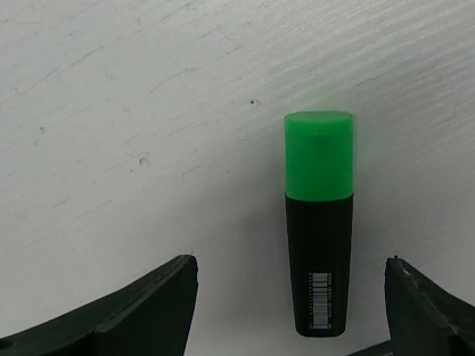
The marker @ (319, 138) is located 50 millimeters from the end effector's fingertips.
